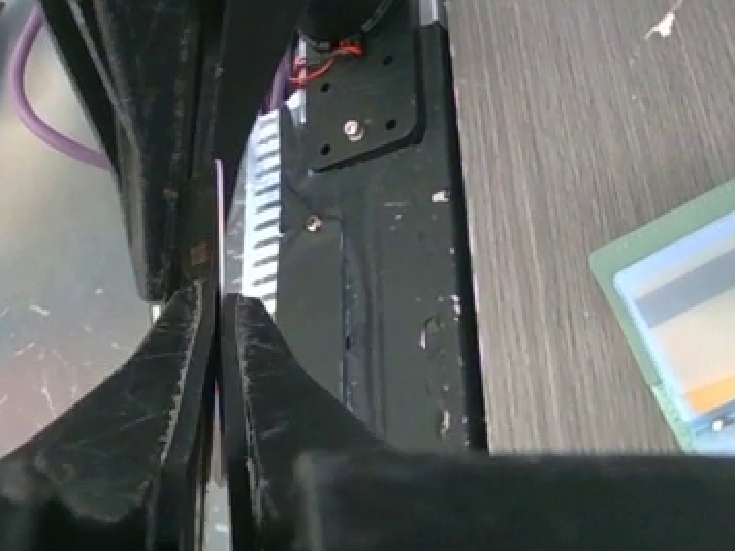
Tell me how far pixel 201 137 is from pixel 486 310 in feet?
0.82

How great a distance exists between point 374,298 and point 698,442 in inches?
6.22

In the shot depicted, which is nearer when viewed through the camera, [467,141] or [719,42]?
[719,42]

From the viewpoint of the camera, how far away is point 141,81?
0.15 metres

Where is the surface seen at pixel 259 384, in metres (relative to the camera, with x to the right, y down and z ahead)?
(-0.012, 0.012, 0.098)

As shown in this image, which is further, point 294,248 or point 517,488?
point 294,248

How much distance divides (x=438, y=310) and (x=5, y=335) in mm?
340

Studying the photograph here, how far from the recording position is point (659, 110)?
38.3 centimetres

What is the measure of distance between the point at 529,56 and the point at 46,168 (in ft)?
1.25

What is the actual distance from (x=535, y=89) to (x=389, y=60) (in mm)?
86

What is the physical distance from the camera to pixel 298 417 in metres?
0.09

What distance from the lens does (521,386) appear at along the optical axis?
1.238ft

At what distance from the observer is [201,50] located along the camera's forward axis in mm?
154

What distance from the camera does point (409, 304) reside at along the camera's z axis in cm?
42.1

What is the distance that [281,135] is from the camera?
503 millimetres

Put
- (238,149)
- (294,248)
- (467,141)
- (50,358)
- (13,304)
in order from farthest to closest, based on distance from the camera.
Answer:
(13,304) > (50,358) > (294,248) > (467,141) > (238,149)

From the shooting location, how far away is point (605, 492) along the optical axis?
3.6 centimetres

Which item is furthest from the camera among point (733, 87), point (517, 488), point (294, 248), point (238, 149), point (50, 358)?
point (50, 358)

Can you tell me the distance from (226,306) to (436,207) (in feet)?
1.00

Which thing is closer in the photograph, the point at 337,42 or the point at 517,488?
the point at 517,488

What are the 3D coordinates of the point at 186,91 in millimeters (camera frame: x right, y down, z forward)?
(-33, -33, 156)

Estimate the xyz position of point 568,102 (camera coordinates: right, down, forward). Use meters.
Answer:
(0.088, -0.078, 0.409)

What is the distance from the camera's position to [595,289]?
14.76 inches
